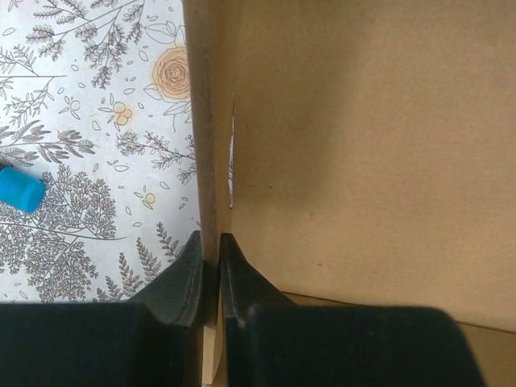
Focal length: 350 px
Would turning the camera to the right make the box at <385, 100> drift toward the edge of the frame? no
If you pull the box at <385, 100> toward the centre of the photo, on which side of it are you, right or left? left
